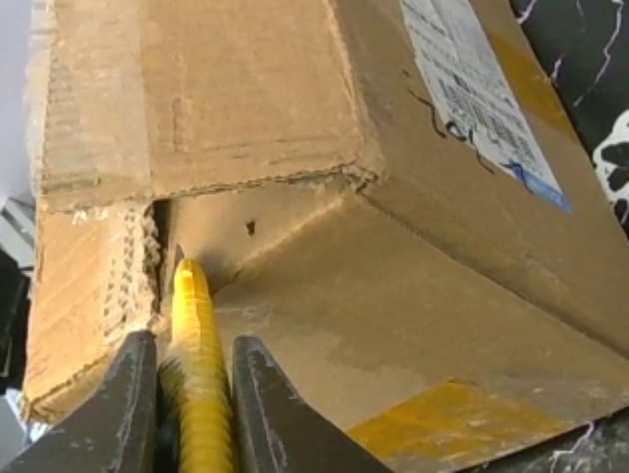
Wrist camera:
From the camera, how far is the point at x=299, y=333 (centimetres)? 22.2 cm
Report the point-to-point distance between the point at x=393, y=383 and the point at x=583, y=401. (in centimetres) 7.4 cm
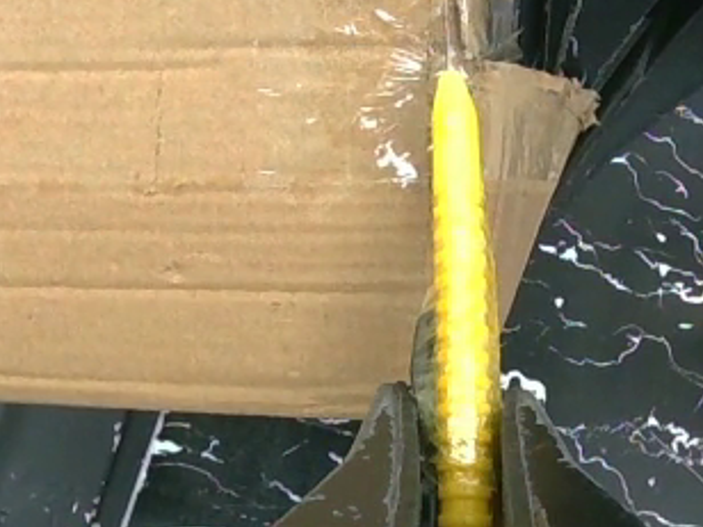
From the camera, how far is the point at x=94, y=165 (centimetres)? 19.0 cm
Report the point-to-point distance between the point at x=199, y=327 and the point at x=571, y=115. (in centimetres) 9.8 cm
